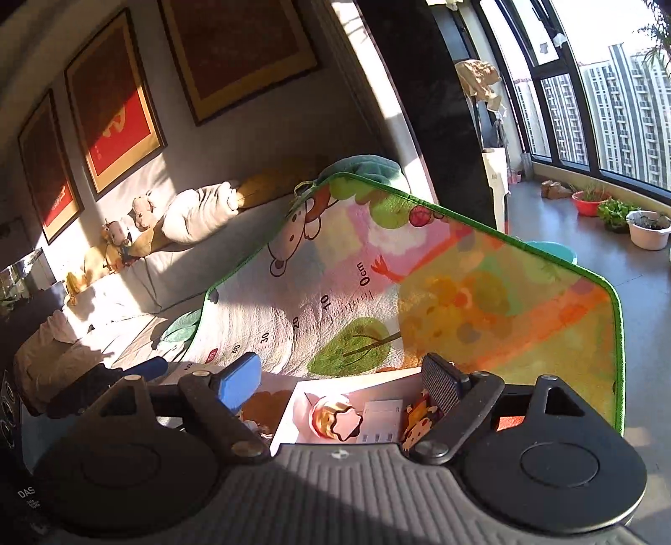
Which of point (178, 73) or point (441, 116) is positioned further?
point (178, 73)

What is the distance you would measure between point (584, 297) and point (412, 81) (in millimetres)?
936

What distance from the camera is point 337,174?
67.0 centimetres

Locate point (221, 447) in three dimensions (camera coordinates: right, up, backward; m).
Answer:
(-0.024, -0.033, -0.053)

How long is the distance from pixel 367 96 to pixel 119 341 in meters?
1.526

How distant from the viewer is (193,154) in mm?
1397

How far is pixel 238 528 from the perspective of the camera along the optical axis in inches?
1.34

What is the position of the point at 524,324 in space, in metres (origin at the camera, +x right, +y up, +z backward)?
(0.253, -0.057, -0.373)

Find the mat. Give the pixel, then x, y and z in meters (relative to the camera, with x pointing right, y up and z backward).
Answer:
(420, 273), at (0.136, 0.016, -0.521)

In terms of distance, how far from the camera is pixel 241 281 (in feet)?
2.822

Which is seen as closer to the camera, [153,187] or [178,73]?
[178,73]

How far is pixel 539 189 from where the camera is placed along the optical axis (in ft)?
7.841

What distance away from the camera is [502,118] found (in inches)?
110.65

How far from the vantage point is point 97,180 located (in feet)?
4.857

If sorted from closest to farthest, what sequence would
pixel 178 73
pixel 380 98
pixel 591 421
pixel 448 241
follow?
pixel 591 421 → pixel 448 241 → pixel 380 98 → pixel 178 73

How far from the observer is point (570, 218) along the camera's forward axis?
1716 mm

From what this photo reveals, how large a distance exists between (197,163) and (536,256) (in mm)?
1554

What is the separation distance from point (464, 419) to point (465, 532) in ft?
0.115
